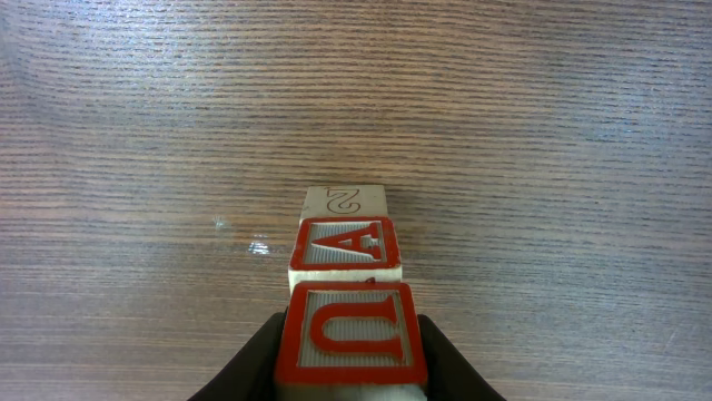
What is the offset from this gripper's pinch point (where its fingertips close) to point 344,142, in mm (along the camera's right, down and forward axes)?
(-3, -57, 46)

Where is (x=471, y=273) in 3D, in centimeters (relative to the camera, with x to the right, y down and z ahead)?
(5.5, 3.4, 16.6)

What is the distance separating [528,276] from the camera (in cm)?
16.7

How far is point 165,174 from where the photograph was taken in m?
0.147

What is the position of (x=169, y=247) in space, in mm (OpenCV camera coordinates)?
(-82, 22, 161)

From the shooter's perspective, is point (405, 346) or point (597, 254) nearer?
point (405, 346)

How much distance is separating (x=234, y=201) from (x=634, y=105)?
0.160 meters

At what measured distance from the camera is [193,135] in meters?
0.140

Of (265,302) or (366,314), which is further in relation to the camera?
(265,302)

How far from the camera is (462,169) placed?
0.145 meters

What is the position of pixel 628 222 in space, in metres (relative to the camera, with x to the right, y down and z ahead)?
(0.119, 0.010, 0.154)

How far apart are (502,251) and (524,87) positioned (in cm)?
7.1

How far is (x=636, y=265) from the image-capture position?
0.164 m

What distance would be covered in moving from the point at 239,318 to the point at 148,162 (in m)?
0.085

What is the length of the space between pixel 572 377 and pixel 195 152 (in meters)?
0.222

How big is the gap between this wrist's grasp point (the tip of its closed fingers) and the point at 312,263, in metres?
0.021

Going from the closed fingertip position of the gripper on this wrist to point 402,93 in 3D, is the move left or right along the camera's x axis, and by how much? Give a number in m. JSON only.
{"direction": "right", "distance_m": 0.018}

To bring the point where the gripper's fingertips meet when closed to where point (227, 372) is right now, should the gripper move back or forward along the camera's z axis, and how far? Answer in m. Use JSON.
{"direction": "back", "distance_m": 0.031}

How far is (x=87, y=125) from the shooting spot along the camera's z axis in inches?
5.44

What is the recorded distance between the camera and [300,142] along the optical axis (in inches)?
5.54

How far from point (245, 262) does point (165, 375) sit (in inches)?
3.63

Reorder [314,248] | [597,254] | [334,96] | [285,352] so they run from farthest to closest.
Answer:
[597,254] > [334,96] > [314,248] > [285,352]

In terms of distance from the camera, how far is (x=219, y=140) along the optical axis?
0.461 feet

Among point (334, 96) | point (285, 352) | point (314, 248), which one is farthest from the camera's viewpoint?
point (334, 96)

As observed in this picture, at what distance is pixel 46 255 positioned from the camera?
0.536 feet

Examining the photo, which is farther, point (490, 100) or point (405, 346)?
point (490, 100)

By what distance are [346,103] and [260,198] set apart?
0.175 ft
